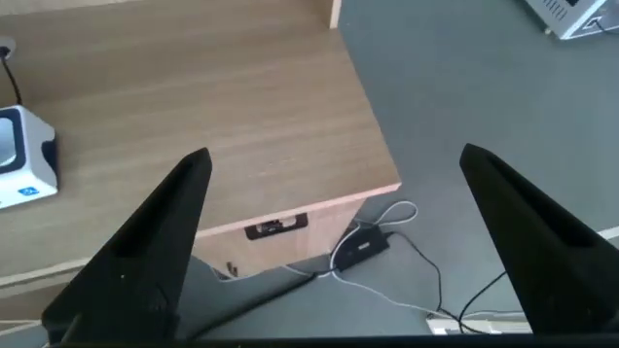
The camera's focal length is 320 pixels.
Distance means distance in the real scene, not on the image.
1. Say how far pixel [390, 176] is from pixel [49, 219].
Roughly 49.4 cm
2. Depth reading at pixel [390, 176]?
Roughly 51.3 cm
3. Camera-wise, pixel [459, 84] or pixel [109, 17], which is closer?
Pixel [109, 17]
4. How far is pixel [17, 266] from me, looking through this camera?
Roughly 40.0 cm
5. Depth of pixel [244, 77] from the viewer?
Roughly 55.4 cm
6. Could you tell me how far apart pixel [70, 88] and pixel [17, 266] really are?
Roughly 27.8 cm
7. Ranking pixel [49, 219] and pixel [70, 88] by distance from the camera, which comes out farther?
Pixel [70, 88]
